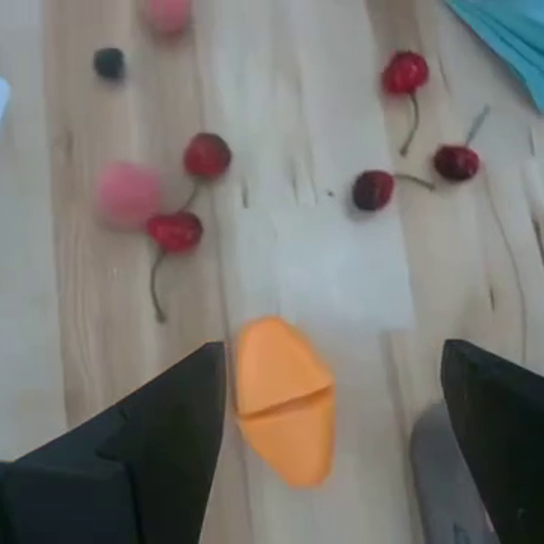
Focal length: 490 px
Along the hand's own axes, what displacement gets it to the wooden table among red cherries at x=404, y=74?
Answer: Right: 5.0 cm, up: 6.4 cm, forward: 18.3 cm.
